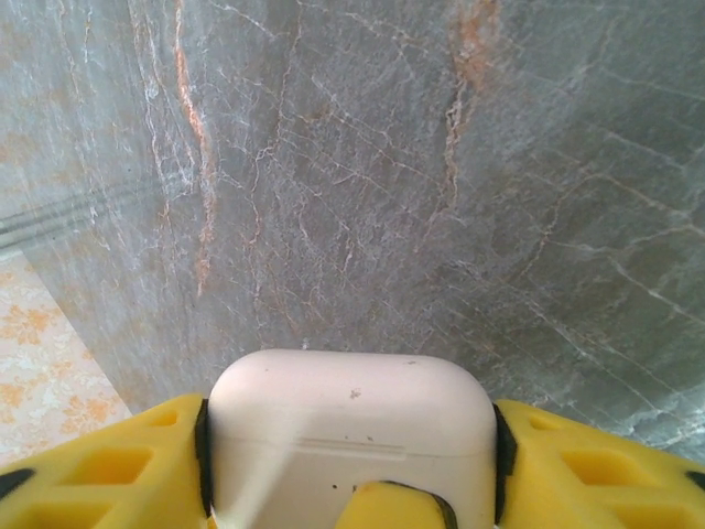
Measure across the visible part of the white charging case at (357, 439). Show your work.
Actual size ≈ 5.2 cm
Edges: (213, 439), (495, 439)
Size in the image = 495 - 213 = 282 px
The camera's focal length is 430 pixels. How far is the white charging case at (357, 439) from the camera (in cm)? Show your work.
Distance = focal length · actual size / size in the image = 430 · 5.2 / 282 = 7.9 cm
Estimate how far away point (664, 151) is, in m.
0.073
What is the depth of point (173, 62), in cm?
15.3
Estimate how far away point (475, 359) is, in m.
0.120
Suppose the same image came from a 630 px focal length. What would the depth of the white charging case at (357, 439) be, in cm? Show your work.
Distance = focal length · actual size / size in the image = 630 · 5.2 / 282 = 11.6 cm
